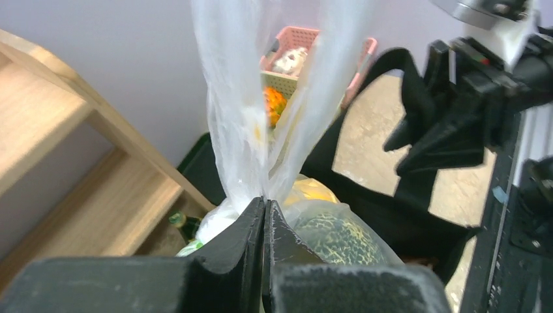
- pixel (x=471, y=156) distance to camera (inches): 10.6
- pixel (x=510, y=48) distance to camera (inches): 8.1
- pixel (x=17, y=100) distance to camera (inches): 12.9
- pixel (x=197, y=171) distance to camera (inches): 29.6
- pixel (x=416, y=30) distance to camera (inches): 27.4
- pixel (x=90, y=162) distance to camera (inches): 21.4
